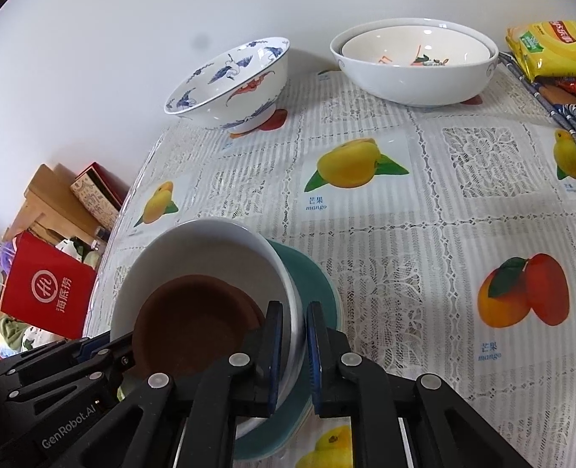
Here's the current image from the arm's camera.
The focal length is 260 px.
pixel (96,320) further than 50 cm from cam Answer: no
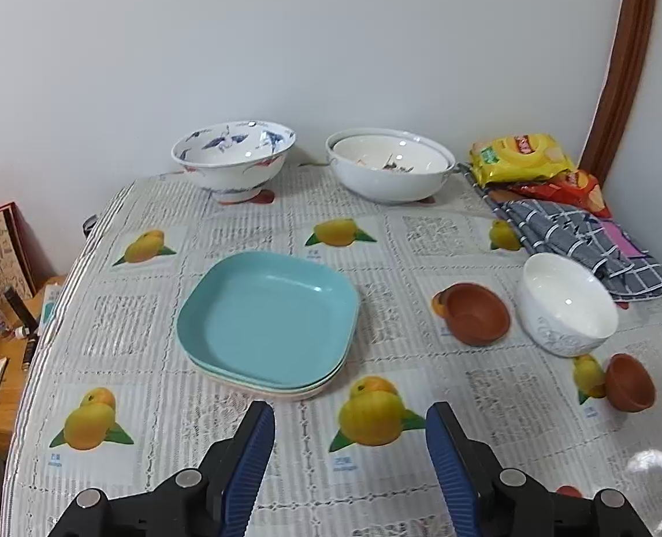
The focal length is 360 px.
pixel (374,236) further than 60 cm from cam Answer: no
